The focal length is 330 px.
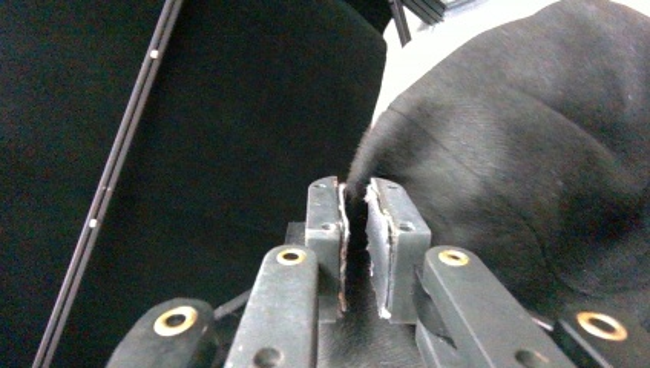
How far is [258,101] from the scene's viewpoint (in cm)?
122.2

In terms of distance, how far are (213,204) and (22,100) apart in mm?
582

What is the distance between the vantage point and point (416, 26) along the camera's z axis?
169.5 cm

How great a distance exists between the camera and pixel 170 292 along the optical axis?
1135 millimetres

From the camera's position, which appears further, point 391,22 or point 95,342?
point 391,22

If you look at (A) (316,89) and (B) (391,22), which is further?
(B) (391,22)

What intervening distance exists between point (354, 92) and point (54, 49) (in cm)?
103.7

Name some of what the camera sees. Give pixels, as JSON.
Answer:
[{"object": "black fabric", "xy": [491, 154]}]

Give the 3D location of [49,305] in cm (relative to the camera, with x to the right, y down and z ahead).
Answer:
(-77.6, 34.6, 93.5)

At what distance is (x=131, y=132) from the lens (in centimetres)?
98.2

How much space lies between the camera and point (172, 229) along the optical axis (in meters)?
1.110

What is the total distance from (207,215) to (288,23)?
2.530 feet

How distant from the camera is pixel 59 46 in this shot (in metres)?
0.872

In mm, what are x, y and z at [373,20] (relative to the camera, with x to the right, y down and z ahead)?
(243, -812, 1653)

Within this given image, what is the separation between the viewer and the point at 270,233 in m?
1.318

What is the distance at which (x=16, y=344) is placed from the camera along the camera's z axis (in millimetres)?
907

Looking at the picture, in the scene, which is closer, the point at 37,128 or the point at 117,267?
the point at 37,128

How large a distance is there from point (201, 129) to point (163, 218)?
12.57 inches
